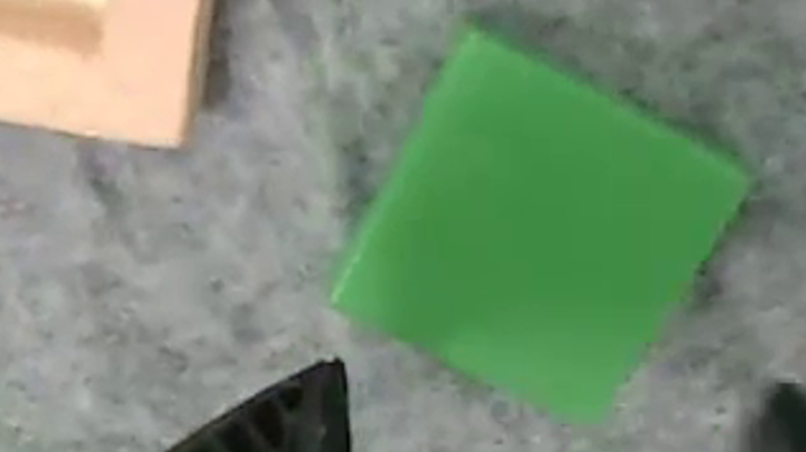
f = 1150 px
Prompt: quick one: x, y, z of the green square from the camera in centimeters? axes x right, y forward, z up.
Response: (1.1, 12.7, -0.3)

